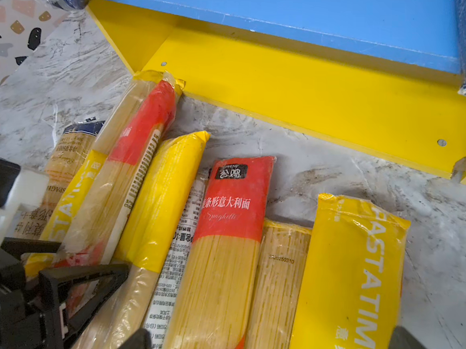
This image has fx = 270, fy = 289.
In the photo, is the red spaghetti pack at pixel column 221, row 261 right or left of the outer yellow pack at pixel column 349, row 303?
left
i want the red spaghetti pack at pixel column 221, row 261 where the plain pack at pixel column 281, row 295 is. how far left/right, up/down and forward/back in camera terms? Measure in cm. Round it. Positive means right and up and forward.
[6, -3, -1]
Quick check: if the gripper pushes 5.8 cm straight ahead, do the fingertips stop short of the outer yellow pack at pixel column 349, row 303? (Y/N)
Y
